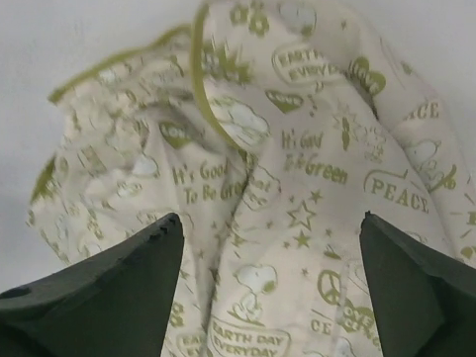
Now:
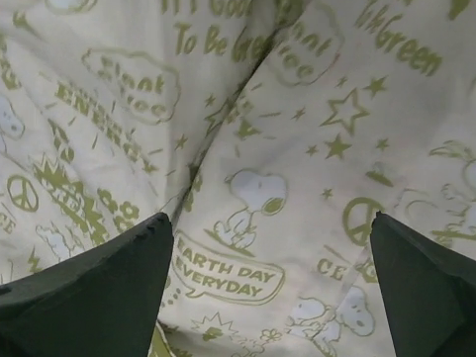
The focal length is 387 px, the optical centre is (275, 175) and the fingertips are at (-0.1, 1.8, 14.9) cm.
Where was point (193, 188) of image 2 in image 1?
[216, 284]
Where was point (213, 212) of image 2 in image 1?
[230, 297]
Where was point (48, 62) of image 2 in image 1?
[120, 222]
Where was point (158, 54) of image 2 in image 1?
[179, 207]
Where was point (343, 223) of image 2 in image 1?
[319, 290]
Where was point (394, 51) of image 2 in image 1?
[320, 174]
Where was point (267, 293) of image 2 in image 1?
[281, 353]
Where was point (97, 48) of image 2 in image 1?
[144, 210]
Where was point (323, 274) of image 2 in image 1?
[316, 331]
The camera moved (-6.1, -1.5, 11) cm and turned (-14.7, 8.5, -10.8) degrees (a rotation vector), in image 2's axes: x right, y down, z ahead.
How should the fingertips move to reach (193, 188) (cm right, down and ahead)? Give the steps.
Match in image 1: (216, 284)
Lens distortion: small
Without the rotation = (216, 284) rotated by (14.7, -8.5, 10.8) degrees = (148, 166)
Parallax in x = 148 - 193 = -45 px
Pixels from centre = 148 - 275 = -127 px
Depth = (focal length * move right - pixels from centre * move ahead) / parallax = (387 * (-6.1) - (-127) * 11) / (-45) = (-2360.7 - (-1397)) / (-45) = -963.7 / (-45) = 21.4 cm
Right of the camera = (x - centre x) * depth / focal length = (193 - 275) * 21.4 / 387 = -4.5 cm
Down from the camera = (y - centre y) * depth / focal length = (188 - 175) * 21.4 / 387 = 0.7 cm
From the fingertips = (right, down, depth) - fingertips = (-4.5, 0.7, 21.4) - (-0.1, 1.8, 14.9) = (-4.4, -1.1, 6.5) cm
Between the fingers? no
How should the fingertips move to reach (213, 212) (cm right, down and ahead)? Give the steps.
Match in image 1: (230, 297)
Lens distortion: small
Without the rotation = (230, 297) rotated by (14.7, -8.5, 10.8) degrees = (161, 181)
Parallax in x = 161 - 213 = -52 px
Pixels from centre = 161 - 275 = -114 px
Depth = (focal length * move right - pixels from centre * move ahead) / parallax = (387 * (-6.1) - (-114) * 11) / (-52) = (-2360.7 - (-1254)) / (-52) = -1106.7 / (-52) = 21.3 cm
Right of the camera = (x - centre x) * depth / focal length = (213 - 275) * 21.3 / 387 = -3.4 cm
Down from the camera = (y - centre y) * depth / focal length = (212 - 175) * 21.3 / 387 = 2.0 cm
From the fingertips = (right, down, depth) - fingertips = (-3.4, 2.0, 21.3) - (-0.1, 1.8, 14.9) = (-3.3, 0.2, 6.4) cm
Between the fingers? no
